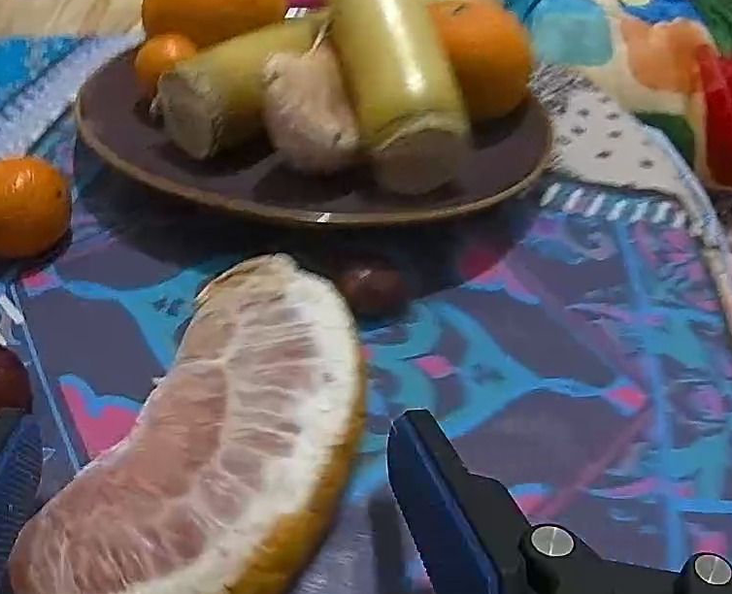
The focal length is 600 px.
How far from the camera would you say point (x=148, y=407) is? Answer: Roughly 13 cm.
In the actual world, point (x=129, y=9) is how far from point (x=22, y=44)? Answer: Looks like 20 cm.
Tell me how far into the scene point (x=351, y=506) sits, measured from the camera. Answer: About 13 cm.
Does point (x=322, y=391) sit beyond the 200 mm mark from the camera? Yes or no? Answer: no
